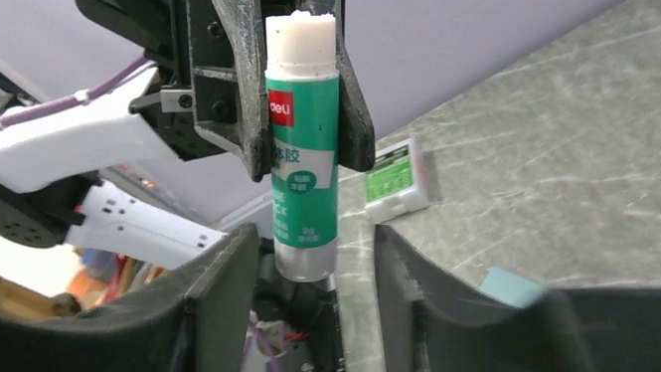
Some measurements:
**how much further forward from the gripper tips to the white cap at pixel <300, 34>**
Roughly 1.3 cm

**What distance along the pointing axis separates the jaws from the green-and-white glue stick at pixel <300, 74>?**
Roughly 0.7 cm

